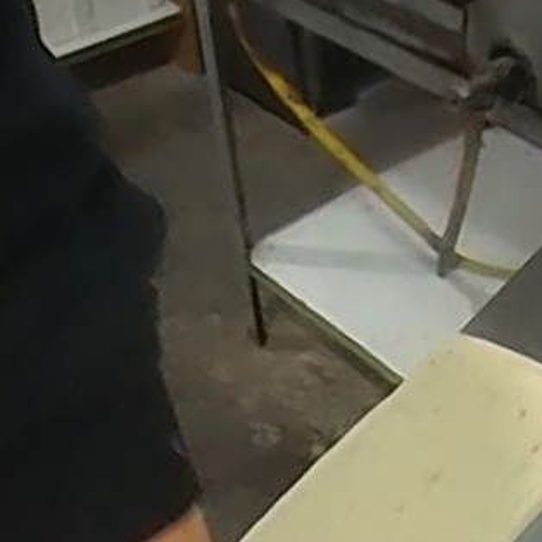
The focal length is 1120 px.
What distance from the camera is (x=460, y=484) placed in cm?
49.1

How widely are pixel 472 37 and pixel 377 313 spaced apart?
598mm

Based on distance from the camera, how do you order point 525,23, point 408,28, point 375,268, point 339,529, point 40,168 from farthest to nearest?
point 375,268
point 408,28
point 525,23
point 339,529
point 40,168

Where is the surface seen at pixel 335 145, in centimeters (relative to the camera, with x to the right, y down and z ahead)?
(7.5, -14.4, 129.2)

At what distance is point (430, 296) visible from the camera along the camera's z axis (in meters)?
1.539

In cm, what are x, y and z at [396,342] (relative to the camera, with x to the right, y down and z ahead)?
(17.1, 9.8, 152.9)

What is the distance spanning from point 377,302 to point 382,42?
51.3cm

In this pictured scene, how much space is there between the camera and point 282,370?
5.496 ft

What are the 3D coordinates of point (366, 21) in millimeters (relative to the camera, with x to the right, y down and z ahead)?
(96, -249, 1125)

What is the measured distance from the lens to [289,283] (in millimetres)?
1590

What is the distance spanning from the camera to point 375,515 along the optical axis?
1.590 ft

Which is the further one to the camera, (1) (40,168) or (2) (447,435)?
(2) (447,435)

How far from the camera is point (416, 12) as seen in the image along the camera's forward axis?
1061 millimetres

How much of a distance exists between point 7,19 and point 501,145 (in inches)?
64.02

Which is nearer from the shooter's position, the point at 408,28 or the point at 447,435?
the point at 447,435

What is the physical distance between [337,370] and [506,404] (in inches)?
45.62

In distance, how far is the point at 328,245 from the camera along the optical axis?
164.5cm

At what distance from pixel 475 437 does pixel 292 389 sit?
1153mm

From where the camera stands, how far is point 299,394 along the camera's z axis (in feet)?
5.430

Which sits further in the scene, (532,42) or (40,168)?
(532,42)

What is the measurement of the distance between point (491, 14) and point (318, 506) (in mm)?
611

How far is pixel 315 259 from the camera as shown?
161.5 cm

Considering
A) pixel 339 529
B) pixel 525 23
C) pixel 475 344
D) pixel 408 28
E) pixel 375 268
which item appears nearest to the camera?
pixel 339 529
